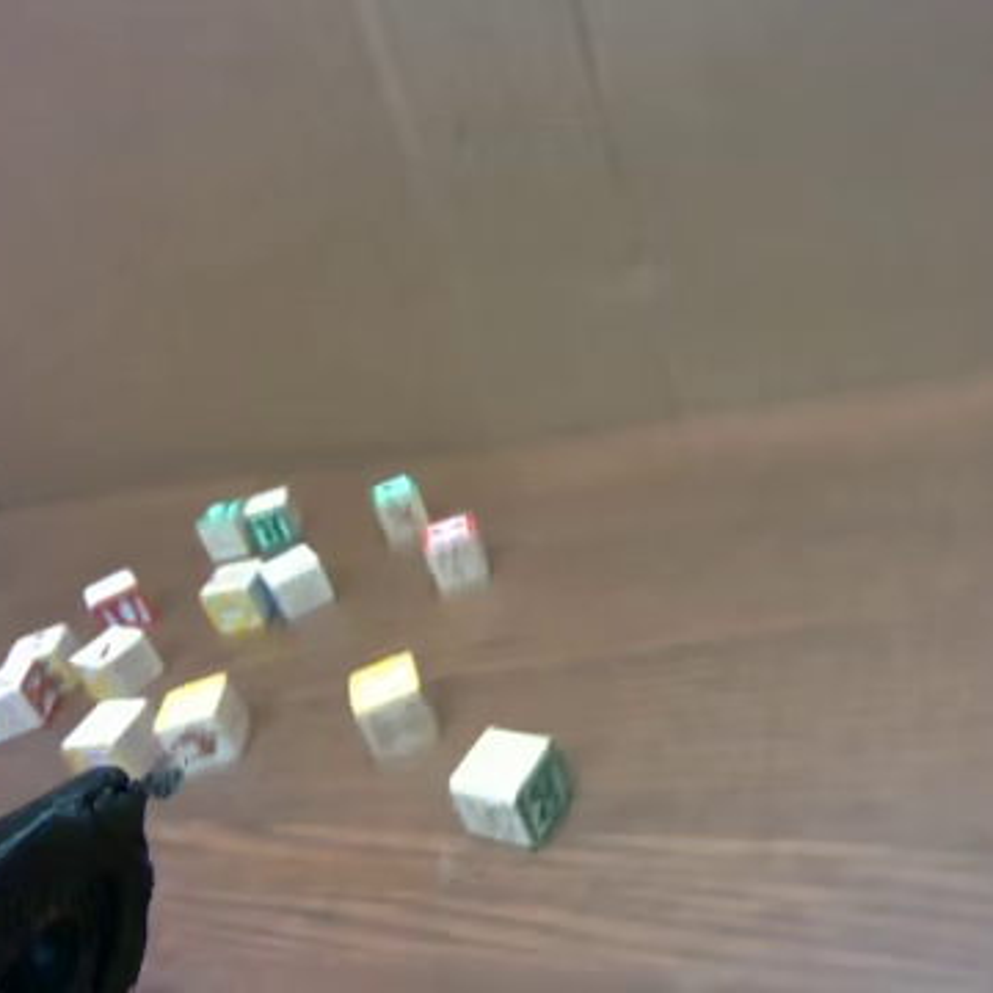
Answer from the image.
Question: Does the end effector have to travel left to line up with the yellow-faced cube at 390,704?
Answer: yes

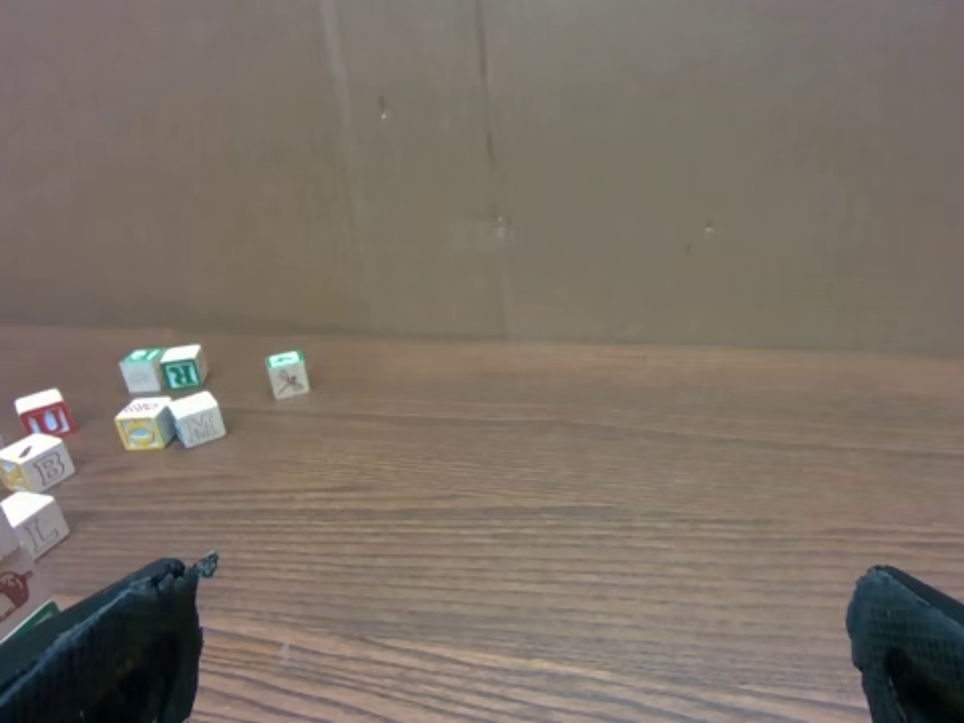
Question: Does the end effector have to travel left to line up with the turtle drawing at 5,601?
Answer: yes

